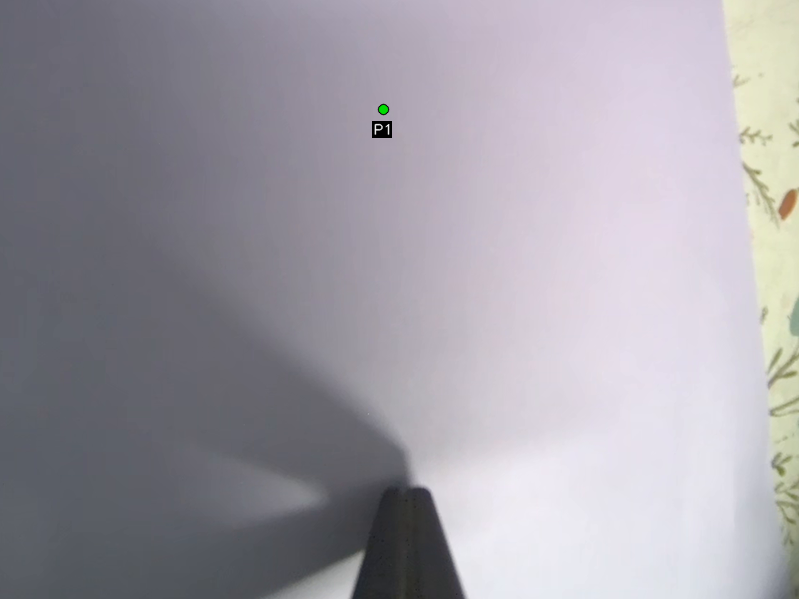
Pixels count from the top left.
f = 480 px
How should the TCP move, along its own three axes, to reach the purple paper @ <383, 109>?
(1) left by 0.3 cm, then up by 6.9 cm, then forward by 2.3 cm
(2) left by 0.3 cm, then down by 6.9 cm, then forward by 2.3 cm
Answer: 1
